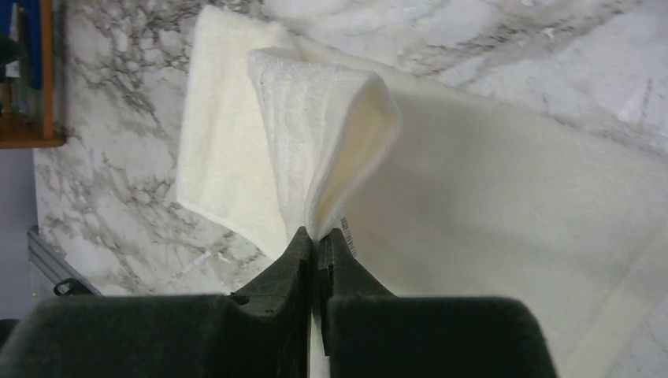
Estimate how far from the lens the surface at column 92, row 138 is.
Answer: Approx. 45 cm.
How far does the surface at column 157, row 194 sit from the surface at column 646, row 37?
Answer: Approx. 41 cm.
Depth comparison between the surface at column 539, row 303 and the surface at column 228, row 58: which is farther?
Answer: The surface at column 228, row 58.
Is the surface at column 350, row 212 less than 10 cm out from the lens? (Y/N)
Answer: N.
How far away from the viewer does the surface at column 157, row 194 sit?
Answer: Approx. 38 cm.
